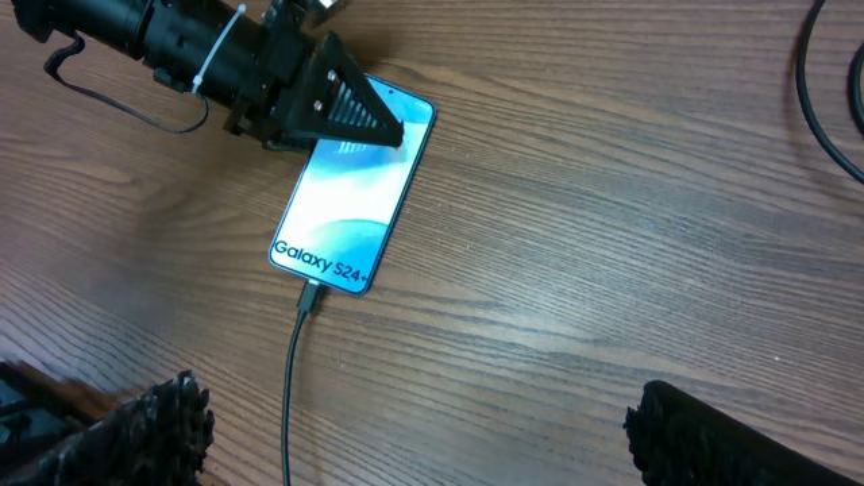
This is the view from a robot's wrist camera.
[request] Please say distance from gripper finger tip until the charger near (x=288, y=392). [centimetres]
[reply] My estimate: 26.5 cm.
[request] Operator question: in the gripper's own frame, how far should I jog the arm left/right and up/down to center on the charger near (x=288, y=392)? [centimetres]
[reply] Move 10.6 cm to the left and 16.7 cm down.
